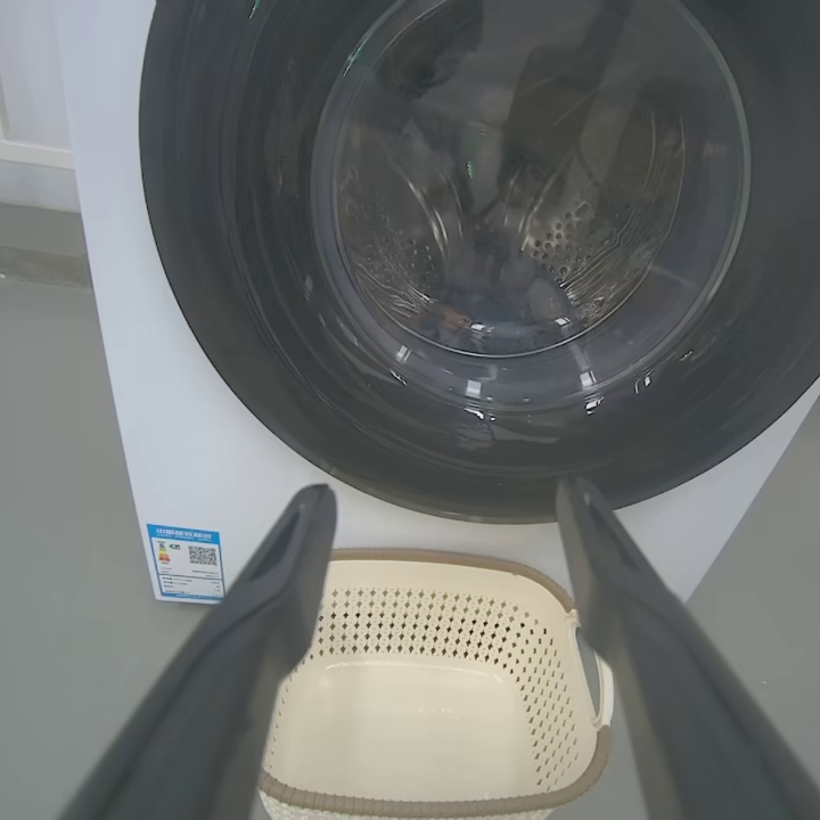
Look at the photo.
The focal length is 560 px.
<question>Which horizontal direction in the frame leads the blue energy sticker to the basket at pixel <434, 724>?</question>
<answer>right</answer>
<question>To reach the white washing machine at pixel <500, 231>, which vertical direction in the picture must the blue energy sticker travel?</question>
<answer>up</answer>
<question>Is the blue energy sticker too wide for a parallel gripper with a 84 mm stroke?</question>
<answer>No</answer>
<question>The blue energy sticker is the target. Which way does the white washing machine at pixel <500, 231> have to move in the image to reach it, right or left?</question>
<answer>left</answer>
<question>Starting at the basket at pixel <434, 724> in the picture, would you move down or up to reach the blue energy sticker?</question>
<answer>up</answer>
